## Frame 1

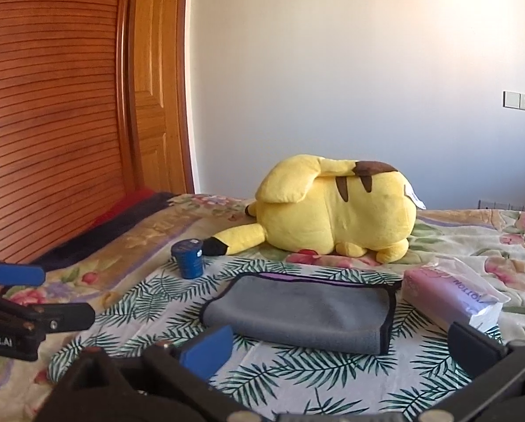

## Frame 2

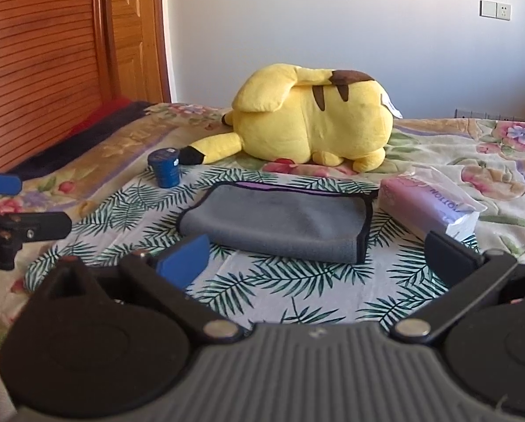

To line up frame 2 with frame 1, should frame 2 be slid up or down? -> Down
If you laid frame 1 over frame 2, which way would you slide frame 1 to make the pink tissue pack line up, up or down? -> Up
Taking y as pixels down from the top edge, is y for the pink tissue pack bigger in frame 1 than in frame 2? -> Yes
